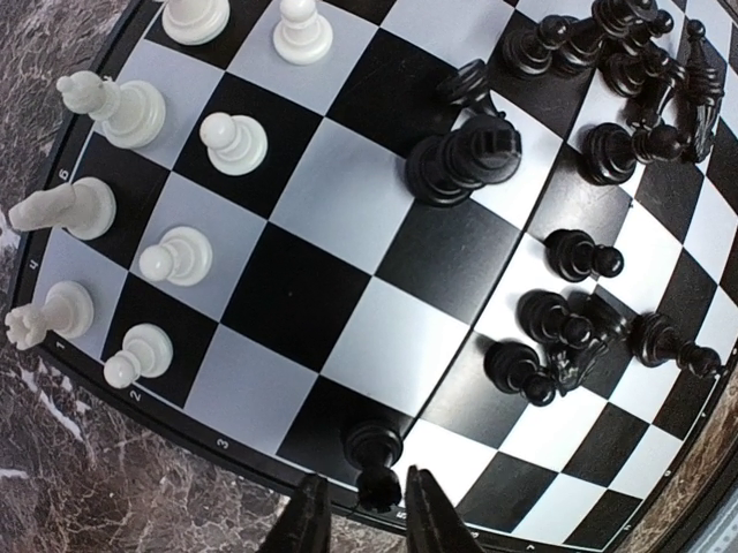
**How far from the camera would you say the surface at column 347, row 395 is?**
0.111 metres

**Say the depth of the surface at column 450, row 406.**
0.113 metres

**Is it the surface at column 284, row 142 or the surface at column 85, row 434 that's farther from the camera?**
The surface at column 85, row 434

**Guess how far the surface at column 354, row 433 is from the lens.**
0.108 metres

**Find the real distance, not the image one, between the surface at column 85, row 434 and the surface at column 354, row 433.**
0.112 metres

